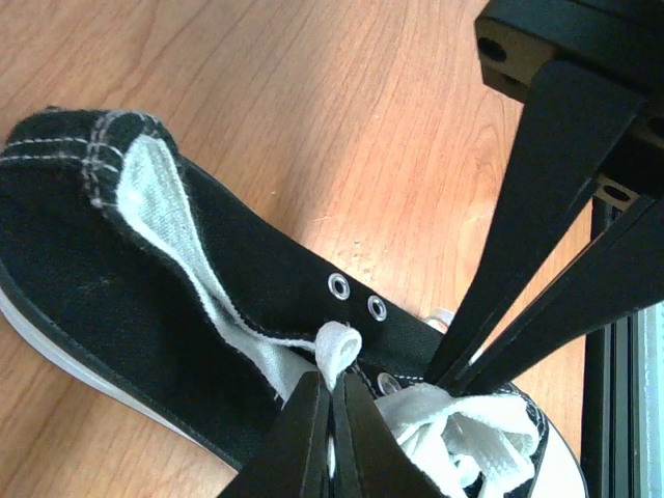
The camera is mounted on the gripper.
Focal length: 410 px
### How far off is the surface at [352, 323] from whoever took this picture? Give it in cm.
12.5 cm.

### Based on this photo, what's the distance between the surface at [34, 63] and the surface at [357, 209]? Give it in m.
0.127 m.

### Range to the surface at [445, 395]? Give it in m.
0.097 m.

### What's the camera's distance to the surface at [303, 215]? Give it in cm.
16.9 cm.

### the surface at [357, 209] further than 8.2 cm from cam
Yes.

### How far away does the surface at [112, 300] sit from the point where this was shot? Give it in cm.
9.2 cm.

